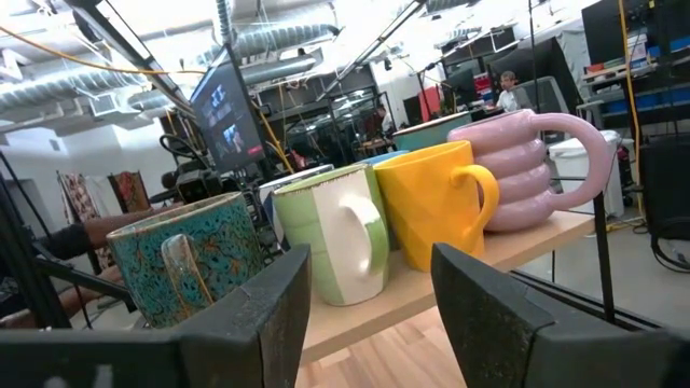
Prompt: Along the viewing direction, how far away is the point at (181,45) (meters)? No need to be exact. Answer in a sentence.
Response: The point at (181,45) sits about 3.7 m away.

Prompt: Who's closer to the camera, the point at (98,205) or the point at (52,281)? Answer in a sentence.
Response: Pretty sure it's the point at (52,281).

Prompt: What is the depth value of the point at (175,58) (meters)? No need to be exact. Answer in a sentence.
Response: I'd estimate 3.7 m.

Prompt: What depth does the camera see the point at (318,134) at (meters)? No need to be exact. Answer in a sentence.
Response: It's roughly 4.4 m from the lens.

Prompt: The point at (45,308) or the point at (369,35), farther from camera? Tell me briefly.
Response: The point at (369,35).

